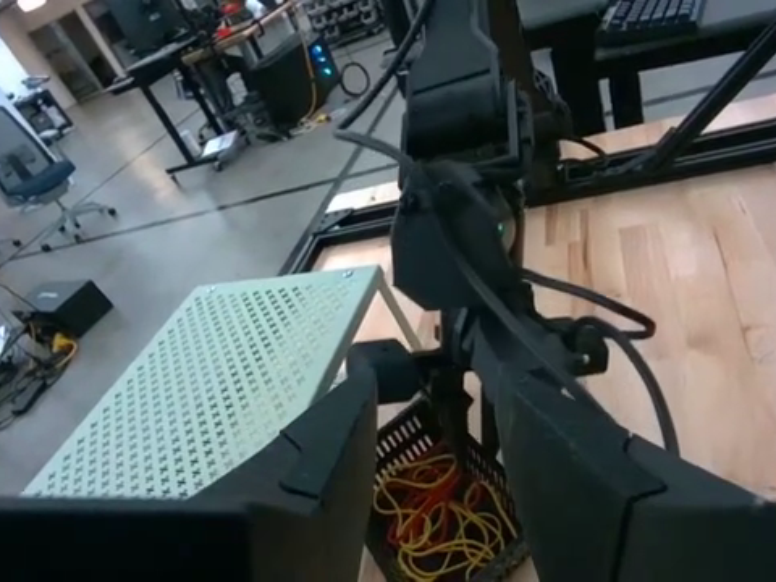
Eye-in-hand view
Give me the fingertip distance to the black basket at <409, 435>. ~39.5 centimetres
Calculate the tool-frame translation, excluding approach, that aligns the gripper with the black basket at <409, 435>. right 0.6 centimetres, down 23.4 centimetres
